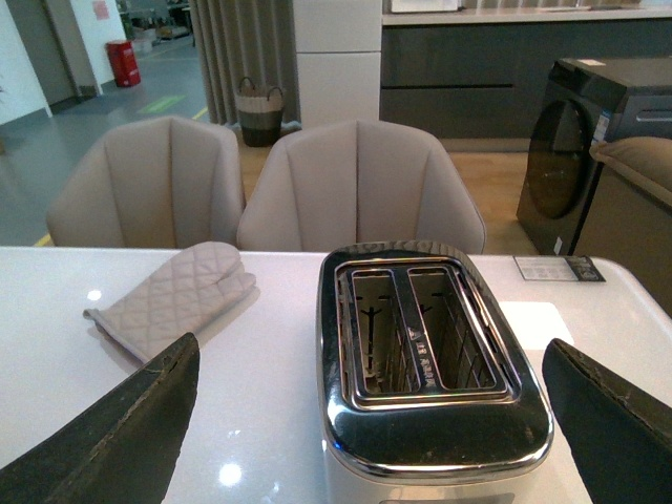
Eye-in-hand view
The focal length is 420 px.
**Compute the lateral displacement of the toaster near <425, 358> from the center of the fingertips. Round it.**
2 inches to the right

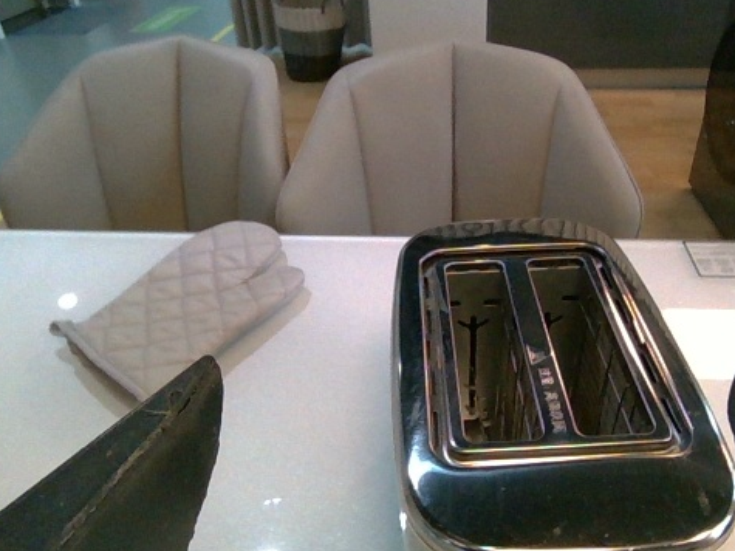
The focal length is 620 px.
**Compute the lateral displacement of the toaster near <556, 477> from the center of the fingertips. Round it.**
2 inches to the right

